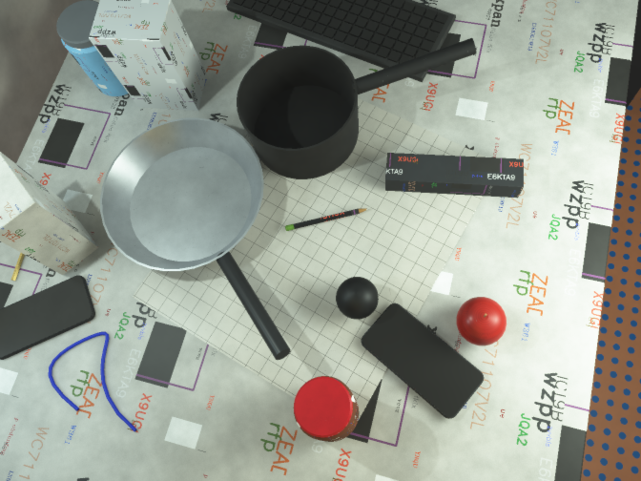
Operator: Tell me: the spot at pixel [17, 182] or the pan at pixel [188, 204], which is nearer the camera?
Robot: spot at pixel [17, 182]
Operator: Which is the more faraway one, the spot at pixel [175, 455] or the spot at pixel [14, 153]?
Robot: spot at pixel [14, 153]
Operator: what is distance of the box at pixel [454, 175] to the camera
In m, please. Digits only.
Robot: 0.825
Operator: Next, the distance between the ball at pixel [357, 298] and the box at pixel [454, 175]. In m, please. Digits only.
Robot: 0.225
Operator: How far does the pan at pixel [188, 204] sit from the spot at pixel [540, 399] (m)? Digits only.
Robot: 0.558
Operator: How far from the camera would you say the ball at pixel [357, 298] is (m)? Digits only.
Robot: 0.763
